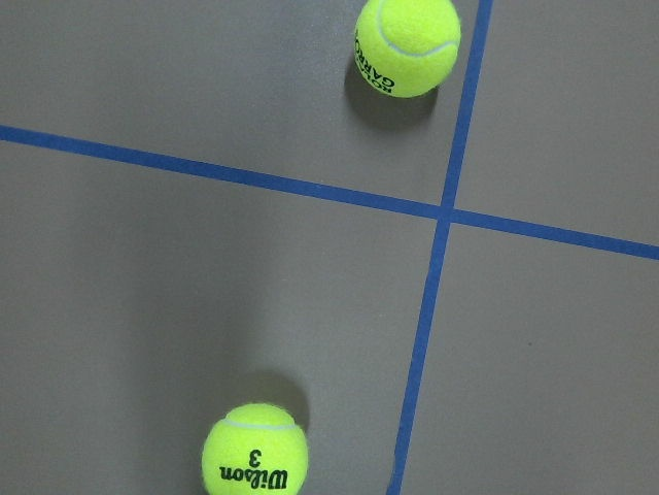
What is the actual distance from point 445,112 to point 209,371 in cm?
25.4

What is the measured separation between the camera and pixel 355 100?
343mm

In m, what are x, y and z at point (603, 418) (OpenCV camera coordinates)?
(0.210, 0.132, 0.362)

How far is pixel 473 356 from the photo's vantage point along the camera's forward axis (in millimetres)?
354

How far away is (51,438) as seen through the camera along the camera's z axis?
340mm

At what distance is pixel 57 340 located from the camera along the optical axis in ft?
1.106

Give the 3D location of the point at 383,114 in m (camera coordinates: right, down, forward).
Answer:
(0.039, -0.095, 0.345)

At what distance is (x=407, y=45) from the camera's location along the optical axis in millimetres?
285

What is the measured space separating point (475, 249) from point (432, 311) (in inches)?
2.20

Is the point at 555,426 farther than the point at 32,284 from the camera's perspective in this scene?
Yes

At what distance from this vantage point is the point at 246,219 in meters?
0.342

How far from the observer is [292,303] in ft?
1.136

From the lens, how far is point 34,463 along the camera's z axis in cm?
34.0

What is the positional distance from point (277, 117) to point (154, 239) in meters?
0.124

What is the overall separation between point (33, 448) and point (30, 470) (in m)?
0.017

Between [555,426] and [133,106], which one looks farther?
[555,426]

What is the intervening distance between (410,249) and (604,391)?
186 millimetres

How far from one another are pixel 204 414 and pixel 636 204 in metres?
0.357

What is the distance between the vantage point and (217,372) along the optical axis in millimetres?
345

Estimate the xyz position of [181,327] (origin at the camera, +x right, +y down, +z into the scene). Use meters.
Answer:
(-0.106, 0.059, 0.342)
